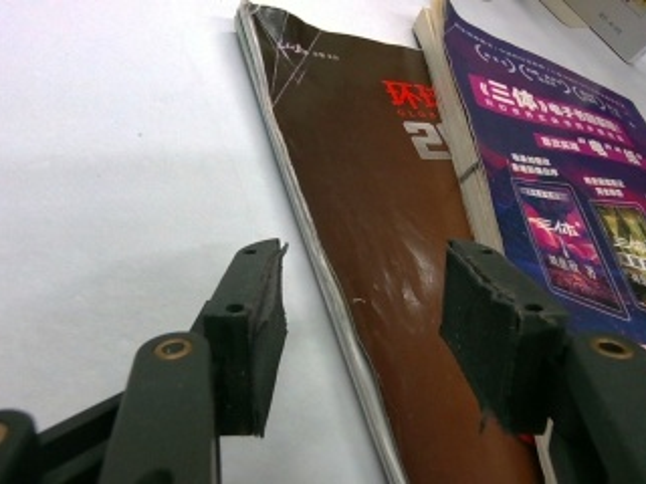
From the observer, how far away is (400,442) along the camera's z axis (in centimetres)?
11.9

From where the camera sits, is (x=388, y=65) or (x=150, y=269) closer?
(x=150, y=269)

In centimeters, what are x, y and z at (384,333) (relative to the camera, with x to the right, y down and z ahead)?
(2.0, 2.9, 13.8)

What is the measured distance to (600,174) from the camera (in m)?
0.229

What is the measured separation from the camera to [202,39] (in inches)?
7.47

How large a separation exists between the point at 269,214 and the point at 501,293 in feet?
0.306

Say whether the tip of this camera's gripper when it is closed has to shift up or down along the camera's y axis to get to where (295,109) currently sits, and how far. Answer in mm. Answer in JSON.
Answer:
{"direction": "up", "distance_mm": 61}

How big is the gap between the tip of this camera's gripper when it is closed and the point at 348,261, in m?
0.035

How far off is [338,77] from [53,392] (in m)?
0.164

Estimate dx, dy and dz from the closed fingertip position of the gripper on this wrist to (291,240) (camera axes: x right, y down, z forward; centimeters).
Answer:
(-2.2, -0.8, 3.7)

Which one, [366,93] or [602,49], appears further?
[602,49]

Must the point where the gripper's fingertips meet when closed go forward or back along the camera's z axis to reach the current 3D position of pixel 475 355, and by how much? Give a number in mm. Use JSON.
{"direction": "back", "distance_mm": 28}

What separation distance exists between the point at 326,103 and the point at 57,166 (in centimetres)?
10.5

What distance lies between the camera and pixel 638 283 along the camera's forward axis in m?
0.189

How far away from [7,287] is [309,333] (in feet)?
0.267

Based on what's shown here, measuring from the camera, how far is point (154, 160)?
0.485 feet

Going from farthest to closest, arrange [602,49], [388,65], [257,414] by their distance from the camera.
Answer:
[602,49] → [388,65] → [257,414]

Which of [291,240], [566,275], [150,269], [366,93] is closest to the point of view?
[150,269]

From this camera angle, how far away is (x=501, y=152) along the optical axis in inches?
7.94

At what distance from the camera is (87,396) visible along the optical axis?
105mm

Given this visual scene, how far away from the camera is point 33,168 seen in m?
0.131

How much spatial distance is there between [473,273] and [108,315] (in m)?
0.093

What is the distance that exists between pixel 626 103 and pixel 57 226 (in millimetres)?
354

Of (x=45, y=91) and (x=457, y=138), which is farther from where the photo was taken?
(x=457, y=138)

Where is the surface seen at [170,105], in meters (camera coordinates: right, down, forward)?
(-0.056, -0.051, 0.163)

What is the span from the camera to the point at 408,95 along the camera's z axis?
21.6 centimetres

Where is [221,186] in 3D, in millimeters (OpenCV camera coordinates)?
(-35, -19, 152)
